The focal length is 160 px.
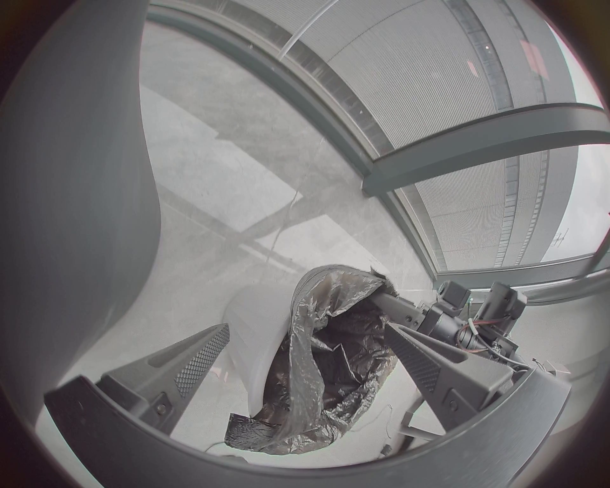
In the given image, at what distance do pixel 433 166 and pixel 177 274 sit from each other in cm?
78.3

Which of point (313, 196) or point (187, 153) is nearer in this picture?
point (187, 153)

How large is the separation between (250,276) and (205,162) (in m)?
0.28

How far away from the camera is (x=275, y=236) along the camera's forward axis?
40.7 centimetres

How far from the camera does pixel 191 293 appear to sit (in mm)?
274

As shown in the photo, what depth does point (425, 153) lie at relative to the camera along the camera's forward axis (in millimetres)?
475

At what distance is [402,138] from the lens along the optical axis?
537mm

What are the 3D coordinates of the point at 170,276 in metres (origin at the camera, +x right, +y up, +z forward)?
(-0.254, -0.061, 0.254)

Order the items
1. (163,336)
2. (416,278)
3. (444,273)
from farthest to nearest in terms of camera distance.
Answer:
(444,273)
(416,278)
(163,336)

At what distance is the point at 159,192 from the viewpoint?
252 millimetres

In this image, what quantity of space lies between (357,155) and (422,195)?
43.5 cm

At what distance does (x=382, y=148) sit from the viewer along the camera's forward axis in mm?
615

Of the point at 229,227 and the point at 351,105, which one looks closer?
the point at 229,227

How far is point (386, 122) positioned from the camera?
0.51 m

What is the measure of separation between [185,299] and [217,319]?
0.08 m

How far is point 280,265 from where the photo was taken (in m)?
0.40

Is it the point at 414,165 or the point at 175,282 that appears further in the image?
the point at 414,165

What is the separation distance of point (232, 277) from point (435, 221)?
3.688 ft

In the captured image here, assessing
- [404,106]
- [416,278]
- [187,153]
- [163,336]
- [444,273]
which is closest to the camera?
[163,336]

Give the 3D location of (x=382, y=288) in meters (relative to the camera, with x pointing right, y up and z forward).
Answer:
(0.087, -0.049, 0.171)

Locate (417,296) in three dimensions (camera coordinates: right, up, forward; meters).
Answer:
(0.847, -0.391, 1.059)

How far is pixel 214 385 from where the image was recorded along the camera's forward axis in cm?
25.8

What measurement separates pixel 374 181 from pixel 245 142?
0.52 m
